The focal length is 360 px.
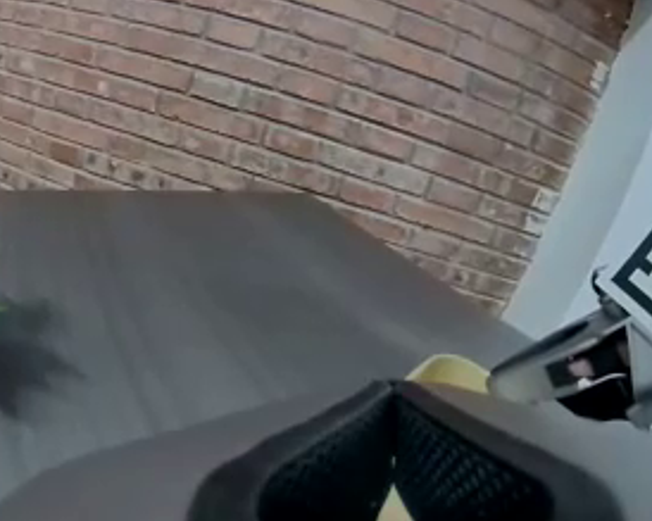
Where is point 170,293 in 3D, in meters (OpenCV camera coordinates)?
(-0.152, 0.034, 0.347)

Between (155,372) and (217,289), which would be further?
(217,289)

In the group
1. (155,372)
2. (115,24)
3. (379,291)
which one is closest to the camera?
(155,372)

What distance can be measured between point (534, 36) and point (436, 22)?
210 mm

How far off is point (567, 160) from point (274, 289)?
68.6 centimetres

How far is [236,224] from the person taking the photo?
518mm

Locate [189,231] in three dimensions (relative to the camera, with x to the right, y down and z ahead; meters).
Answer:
(-0.177, -0.034, 0.459)

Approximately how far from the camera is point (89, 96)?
2.316 feet

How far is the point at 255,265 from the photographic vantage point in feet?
1.435

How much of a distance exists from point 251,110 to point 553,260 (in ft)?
2.355

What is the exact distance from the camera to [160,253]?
39.8 centimetres

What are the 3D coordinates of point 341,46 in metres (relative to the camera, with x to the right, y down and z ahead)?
(0.020, -0.412, 0.618)

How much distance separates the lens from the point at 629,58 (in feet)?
1.647

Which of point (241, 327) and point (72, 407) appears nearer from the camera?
point (72, 407)

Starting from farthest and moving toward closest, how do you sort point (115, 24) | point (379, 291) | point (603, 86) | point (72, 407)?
point (115, 24) > point (603, 86) > point (379, 291) > point (72, 407)

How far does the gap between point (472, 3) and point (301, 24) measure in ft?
1.127

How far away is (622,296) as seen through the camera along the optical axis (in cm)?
17.2

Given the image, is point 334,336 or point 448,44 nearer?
point 334,336

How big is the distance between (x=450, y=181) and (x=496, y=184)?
103 mm

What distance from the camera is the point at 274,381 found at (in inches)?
11.43

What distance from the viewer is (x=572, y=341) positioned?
22.1cm

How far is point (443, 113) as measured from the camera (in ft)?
2.139

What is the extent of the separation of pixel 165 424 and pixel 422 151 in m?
0.644
